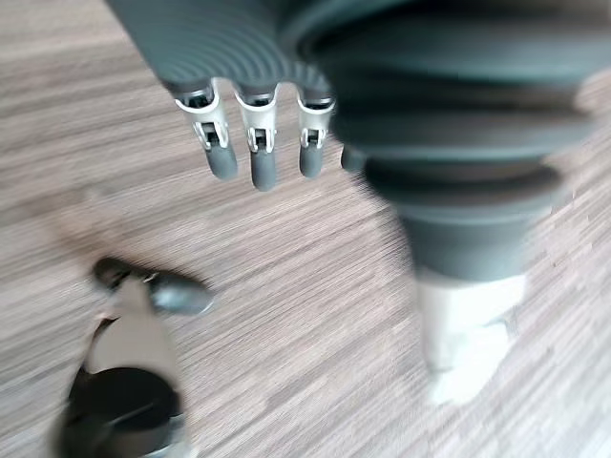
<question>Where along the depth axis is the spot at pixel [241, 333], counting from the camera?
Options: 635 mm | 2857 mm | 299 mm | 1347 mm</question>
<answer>635 mm</answer>
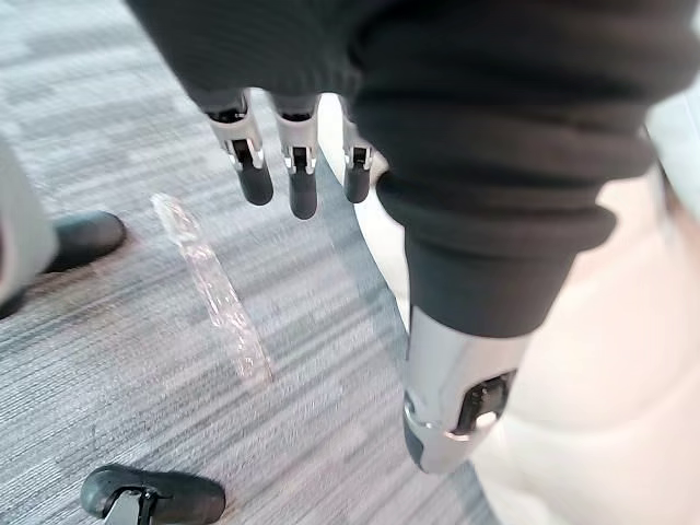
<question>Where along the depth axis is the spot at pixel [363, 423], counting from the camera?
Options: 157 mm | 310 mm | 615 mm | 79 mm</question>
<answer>615 mm</answer>
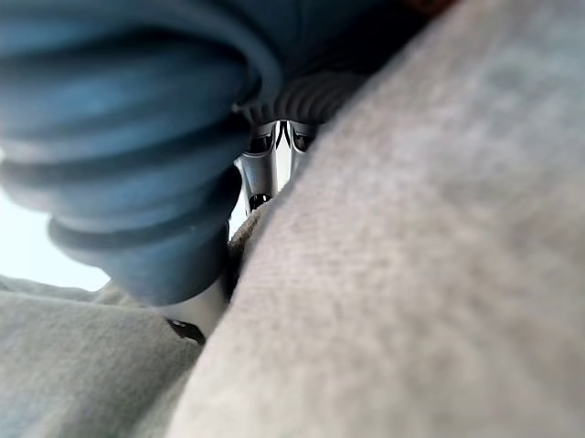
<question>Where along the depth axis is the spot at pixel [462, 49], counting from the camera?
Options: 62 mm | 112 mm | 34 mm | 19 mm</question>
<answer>62 mm</answer>
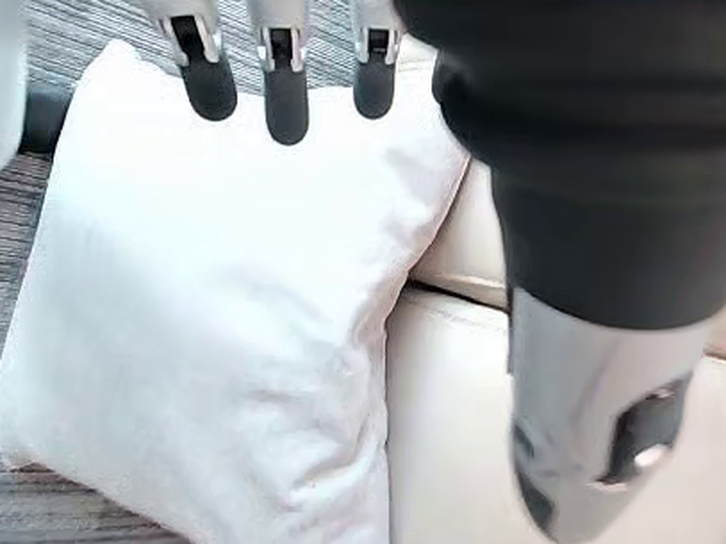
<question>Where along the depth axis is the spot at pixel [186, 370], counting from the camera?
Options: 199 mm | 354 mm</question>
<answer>354 mm</answer>
